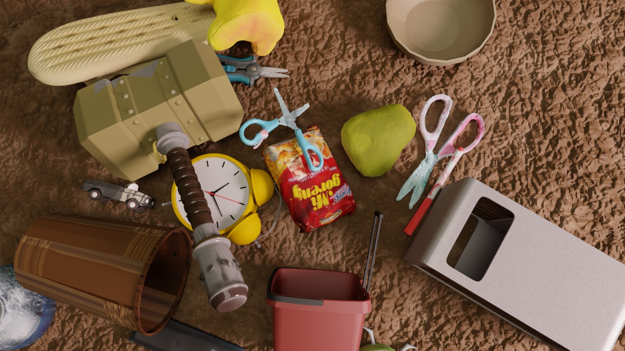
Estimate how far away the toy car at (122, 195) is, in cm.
60.9
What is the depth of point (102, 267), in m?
0.493
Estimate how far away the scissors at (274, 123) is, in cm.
57.5
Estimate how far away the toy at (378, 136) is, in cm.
61.5
